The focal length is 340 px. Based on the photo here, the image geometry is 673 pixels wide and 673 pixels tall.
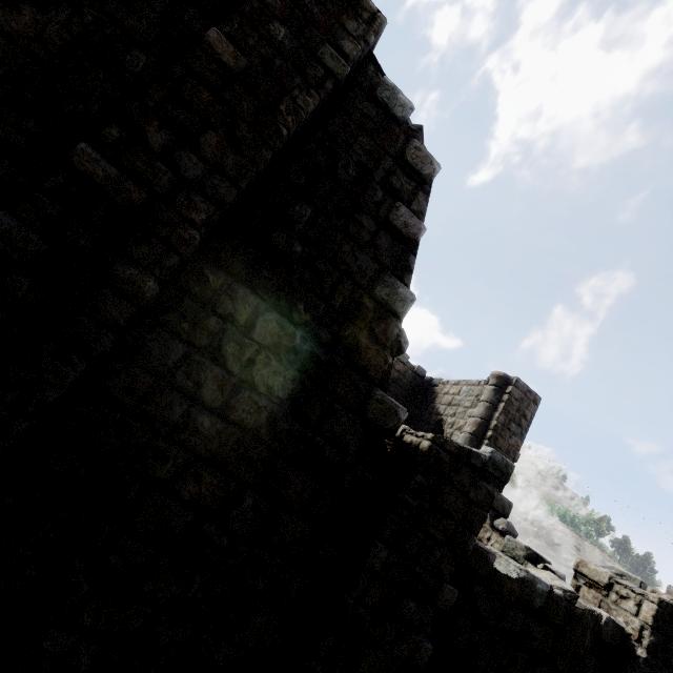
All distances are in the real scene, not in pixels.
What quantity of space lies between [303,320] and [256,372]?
2.88ft

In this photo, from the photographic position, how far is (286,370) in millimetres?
4172

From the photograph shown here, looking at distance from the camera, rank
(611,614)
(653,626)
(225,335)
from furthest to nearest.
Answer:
(611,614) → (653,626) → (225,335)

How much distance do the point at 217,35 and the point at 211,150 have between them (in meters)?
1.36

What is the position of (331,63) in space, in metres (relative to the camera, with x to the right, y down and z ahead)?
(-0.06, -3.43, 4.23)

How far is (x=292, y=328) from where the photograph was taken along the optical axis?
424 cm

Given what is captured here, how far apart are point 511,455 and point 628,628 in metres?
5.28

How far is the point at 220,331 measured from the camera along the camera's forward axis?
395 centimetres

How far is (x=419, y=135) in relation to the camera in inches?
201

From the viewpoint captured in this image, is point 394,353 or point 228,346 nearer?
point 228,346

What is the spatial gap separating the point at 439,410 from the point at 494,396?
117 inches

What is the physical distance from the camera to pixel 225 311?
3.99 metres

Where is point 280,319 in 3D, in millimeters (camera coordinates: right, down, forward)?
(-701, -216, 4195)

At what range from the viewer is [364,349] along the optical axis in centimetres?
454

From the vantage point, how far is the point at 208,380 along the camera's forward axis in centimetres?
387

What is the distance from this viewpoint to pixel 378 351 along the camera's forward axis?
461 centimetres

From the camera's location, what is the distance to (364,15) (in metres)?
4.47

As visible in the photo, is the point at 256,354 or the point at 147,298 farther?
the point at 256,354

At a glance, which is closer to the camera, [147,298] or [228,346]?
[147,298]

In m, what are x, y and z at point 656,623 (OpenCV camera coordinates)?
(5.04, 4.51, 5.30)

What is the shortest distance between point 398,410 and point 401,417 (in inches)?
4.4

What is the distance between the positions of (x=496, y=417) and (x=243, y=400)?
30.3ft

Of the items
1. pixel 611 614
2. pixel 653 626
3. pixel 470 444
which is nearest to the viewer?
pixel 653 626
